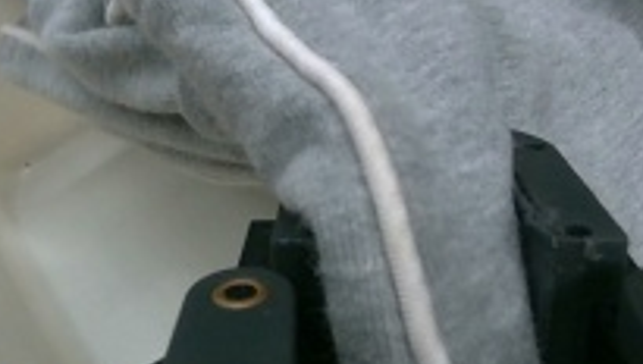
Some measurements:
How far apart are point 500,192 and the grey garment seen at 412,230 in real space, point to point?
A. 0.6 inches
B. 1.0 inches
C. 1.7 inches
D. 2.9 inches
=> A
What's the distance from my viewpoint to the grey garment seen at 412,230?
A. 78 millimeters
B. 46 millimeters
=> A
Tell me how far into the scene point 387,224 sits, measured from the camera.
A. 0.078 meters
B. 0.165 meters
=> A
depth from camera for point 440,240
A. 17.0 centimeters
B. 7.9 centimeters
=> B
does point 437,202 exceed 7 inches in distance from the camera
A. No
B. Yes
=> A
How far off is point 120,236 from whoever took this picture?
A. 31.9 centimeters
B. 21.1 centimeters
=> B
